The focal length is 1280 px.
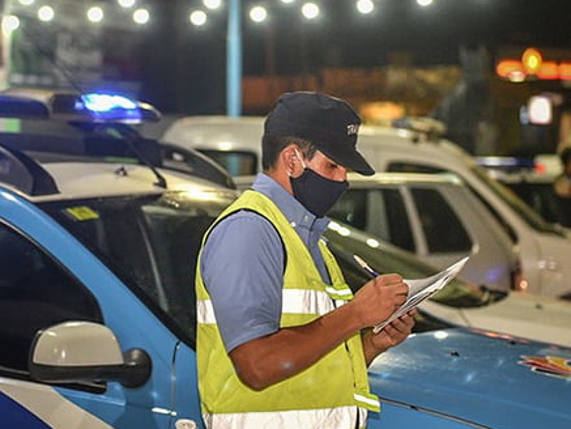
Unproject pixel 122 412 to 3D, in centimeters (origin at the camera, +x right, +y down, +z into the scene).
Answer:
(-45, 55, 354)

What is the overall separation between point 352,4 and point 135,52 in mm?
15523

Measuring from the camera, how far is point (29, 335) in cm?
390

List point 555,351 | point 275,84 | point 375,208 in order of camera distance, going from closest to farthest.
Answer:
point 555,351 → point 375,208 → point 275,84

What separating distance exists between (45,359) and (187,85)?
24852 mm

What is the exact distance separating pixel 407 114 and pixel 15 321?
3140 centimetres

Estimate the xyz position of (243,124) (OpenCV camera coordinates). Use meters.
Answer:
(-0.33, -0.71, 10.19)

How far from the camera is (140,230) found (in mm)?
4210

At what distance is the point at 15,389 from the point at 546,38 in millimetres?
39320

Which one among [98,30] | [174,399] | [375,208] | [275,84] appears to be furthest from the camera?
[275,84]

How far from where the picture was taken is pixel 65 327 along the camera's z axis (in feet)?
11.0

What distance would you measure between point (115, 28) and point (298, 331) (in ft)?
82.9

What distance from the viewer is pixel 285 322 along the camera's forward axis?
2894mm

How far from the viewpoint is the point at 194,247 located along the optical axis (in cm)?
422

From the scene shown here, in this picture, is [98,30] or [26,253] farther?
[98,30]

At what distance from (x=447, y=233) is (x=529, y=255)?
2.64 ft

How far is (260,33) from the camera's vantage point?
4598 centimetres

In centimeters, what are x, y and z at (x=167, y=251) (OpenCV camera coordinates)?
(-38, 12, 417)

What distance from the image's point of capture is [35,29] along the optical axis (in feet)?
78.8

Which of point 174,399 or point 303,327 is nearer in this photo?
point 303,327

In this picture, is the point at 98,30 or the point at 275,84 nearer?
the point at 98,30

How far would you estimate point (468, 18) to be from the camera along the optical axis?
1683 inches

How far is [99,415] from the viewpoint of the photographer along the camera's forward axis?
3569mm
